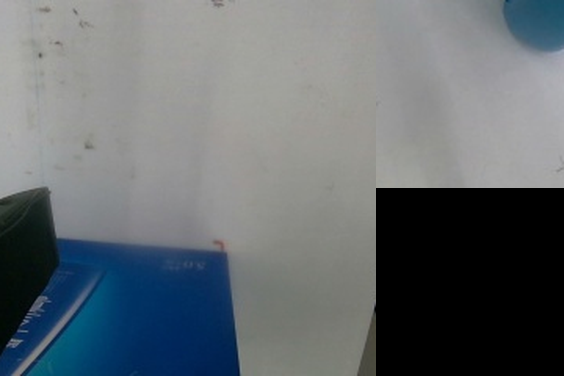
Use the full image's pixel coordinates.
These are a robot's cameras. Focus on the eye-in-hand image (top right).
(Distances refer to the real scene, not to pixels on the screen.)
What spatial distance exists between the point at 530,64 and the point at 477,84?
0.03 metres

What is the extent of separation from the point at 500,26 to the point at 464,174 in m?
0.09

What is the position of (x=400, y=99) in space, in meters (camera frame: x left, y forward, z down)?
(0.040, 0.223, 0.003)

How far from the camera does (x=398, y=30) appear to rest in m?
0.22

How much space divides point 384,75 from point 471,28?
0.188 ft

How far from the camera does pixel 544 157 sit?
0.23 meters

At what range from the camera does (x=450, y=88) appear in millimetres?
226

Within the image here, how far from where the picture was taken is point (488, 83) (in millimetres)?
229

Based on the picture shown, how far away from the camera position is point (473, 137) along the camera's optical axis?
226 millimetres

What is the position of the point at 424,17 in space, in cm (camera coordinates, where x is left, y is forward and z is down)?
(2.7, 22.7, -4.4)

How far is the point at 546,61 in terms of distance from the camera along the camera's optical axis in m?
0.23

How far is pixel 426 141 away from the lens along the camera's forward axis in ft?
0.73

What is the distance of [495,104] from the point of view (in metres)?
0.23

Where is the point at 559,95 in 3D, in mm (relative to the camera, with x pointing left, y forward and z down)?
(-50, 233, 1)

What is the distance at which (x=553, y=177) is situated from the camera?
0.754 feet
